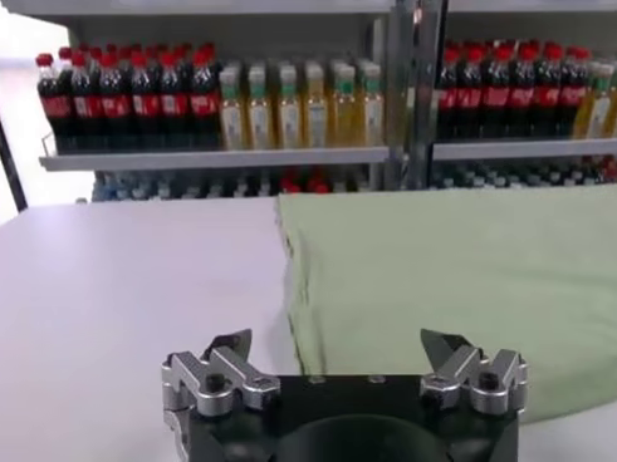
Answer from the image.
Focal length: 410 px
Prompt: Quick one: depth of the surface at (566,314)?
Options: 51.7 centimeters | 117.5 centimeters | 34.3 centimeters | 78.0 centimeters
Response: 34.3 centimeters

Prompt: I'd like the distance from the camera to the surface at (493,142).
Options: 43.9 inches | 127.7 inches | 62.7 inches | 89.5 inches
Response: 43.9 inches

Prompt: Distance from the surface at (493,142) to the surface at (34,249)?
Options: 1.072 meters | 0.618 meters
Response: 1.072 meters

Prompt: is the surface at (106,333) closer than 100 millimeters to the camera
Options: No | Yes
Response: No

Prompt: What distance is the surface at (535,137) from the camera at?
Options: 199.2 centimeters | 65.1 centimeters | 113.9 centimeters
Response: 113.9 centimeters

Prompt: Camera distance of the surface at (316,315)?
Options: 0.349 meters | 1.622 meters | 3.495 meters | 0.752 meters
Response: 0.349 meters

